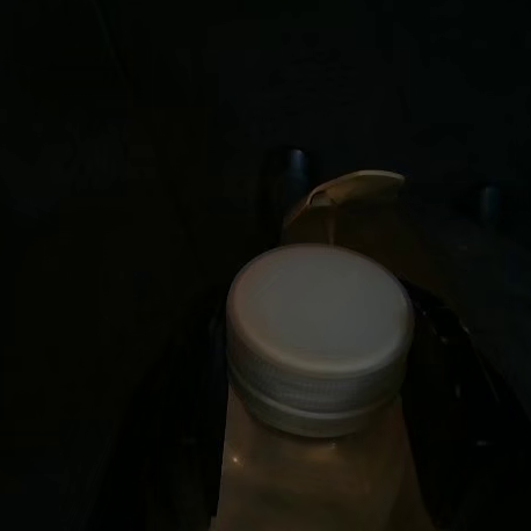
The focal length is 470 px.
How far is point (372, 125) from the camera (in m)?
0.64
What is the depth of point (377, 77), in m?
0.63
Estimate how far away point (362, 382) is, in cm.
8.6
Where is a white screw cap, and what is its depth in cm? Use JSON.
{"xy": [319, 321], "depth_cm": 8.4}
